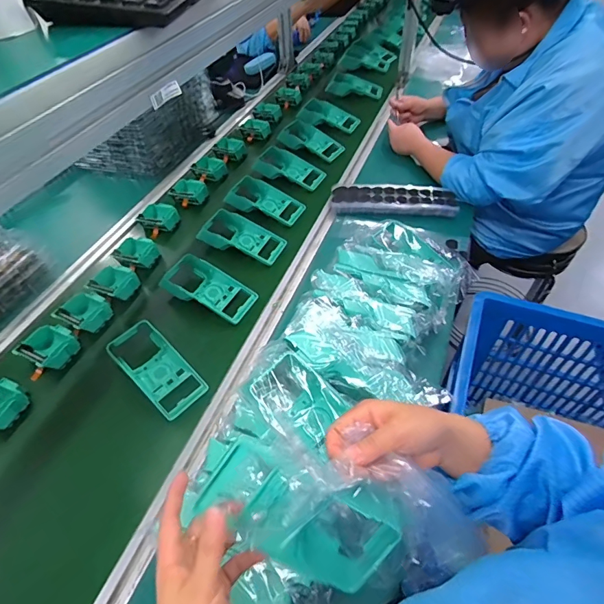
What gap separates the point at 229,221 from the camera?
92.3cm

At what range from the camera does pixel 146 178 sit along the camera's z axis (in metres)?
1.105

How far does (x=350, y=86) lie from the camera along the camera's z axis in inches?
55.82

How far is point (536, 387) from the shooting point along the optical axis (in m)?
0.857

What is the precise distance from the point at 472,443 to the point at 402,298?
33.3 centimetres

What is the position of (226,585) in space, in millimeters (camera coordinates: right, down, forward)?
(-64, 241, 345)

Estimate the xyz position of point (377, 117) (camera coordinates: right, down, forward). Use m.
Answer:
(0.238, -0.578, 1.274)

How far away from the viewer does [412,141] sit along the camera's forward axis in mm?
1091

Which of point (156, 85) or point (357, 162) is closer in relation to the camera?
point (156, 85)

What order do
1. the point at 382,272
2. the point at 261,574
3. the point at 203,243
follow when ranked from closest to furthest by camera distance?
1. the point at 261,574
2. the point at 382,272
3. the point at 203,243

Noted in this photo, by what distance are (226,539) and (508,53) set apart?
43.62 inches

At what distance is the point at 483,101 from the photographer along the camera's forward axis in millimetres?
965

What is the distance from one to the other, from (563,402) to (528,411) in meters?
0.073

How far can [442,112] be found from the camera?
3.822 ft

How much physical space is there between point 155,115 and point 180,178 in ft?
0.523

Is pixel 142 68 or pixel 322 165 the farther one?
pixel 322 165

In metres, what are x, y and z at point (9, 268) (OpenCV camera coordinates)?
(-0.569, -0.066, 0.789)

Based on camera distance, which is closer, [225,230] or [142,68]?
[142,68]

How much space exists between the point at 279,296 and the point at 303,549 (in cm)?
50.0

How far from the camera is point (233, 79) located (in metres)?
1.380

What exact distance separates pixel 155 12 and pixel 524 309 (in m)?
0.702

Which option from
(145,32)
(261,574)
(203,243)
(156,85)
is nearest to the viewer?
(145,32)

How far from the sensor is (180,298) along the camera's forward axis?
0.778 meters
